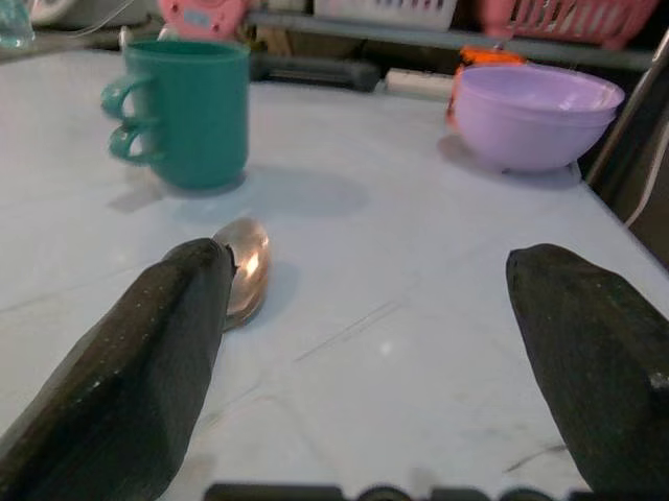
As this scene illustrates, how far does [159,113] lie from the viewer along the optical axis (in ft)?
0.90

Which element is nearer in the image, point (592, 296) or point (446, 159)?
point (592, 296)

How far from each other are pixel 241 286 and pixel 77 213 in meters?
0.14

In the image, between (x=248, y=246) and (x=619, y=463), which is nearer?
(x=619, y=463)

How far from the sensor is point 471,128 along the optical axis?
38.8cm

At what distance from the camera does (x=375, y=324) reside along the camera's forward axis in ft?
0.69

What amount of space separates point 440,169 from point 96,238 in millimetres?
281

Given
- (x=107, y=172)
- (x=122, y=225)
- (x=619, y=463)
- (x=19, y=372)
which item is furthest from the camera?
(x=107, y=172)

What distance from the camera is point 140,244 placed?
0.802 feet

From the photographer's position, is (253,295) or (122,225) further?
(122,225)

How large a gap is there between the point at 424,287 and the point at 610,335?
0.17 m

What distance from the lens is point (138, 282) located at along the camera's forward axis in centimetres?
7.3

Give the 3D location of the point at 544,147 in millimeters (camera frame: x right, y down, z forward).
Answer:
(180, -84, 365)

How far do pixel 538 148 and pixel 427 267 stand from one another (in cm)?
19.2

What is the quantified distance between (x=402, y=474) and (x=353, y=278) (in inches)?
4.33

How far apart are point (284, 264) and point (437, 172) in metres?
0.20

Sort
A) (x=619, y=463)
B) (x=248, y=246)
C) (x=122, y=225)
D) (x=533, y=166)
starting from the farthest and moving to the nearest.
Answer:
1. (x=533, y=166)
2. (x=122, y=225)
3. (x=248, y=246)
4. (x=619, y=463)

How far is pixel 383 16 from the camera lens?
2.000ft

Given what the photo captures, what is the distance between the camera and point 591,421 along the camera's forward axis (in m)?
0.07

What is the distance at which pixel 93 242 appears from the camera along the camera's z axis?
0.796 feet

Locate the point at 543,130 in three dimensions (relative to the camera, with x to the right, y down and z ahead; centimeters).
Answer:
(17.4, -9.5, 35.3)

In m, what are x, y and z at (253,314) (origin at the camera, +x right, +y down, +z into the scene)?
(-0.040, 0.034, 0.207)

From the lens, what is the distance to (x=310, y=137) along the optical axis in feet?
1.38
